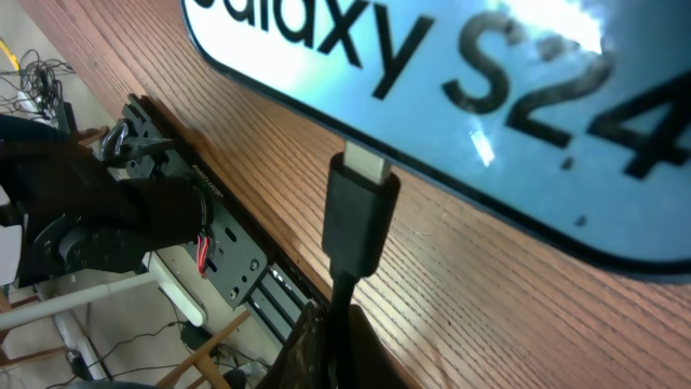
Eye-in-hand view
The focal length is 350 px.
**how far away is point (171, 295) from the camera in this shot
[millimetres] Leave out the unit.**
1699

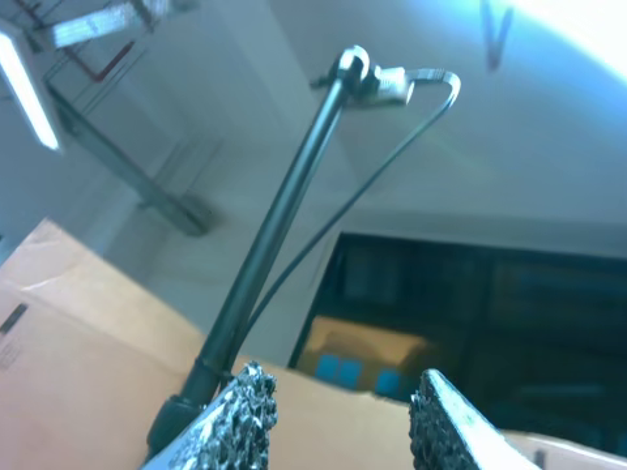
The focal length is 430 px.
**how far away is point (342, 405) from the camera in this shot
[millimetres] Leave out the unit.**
1077

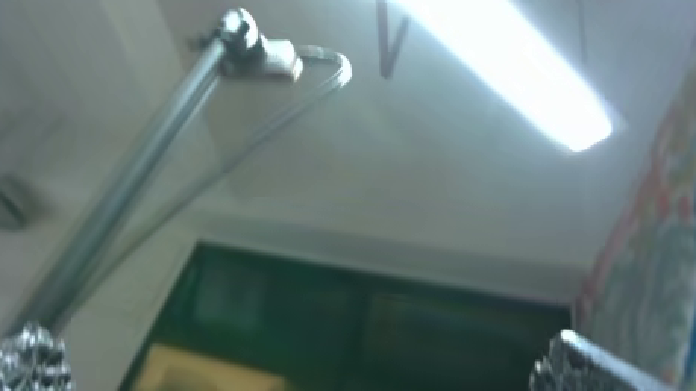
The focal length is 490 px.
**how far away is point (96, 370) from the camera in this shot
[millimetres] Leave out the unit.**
3087

